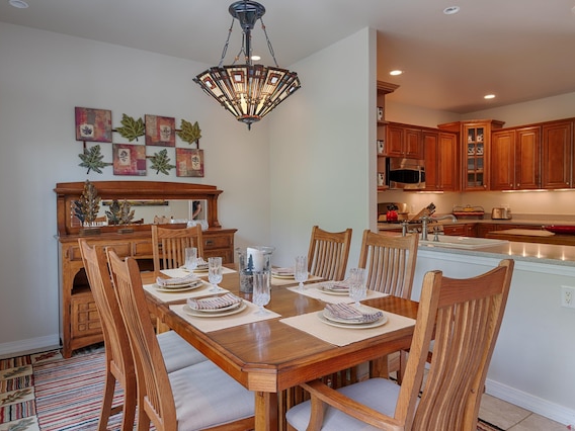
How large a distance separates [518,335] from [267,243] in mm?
2844

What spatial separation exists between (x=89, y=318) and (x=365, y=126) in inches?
114

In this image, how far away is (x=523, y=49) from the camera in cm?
394

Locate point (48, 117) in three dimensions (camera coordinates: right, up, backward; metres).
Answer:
(-2.15, 0.88, -3.37)

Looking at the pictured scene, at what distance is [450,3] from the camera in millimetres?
2978

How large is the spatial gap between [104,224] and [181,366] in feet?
7.29

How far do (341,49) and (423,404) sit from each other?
11.0ft

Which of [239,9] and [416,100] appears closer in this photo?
[239,9]

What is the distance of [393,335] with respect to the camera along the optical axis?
1.47 metres

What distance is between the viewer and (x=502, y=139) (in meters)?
6.23

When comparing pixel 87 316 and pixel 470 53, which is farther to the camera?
pixel 470 53

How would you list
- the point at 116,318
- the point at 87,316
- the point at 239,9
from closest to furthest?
the point at 116,318 < the point at 239,9 < the point at 87,316

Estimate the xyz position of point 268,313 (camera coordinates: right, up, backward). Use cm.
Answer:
(-9, -44, -173)

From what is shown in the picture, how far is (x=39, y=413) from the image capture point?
7.55ft

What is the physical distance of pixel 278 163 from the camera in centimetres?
462

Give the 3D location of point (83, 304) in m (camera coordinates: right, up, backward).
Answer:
(-1.69, -0.73, -3.13)

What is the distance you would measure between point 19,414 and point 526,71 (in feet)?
19.2

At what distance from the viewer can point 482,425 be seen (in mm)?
2269

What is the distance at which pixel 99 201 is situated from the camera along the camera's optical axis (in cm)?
350

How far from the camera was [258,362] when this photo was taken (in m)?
1.22

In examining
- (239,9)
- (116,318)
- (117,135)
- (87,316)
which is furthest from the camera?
(117,135)

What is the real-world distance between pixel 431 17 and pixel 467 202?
4645 millimetres

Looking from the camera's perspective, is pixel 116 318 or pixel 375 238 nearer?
pixel 116 318
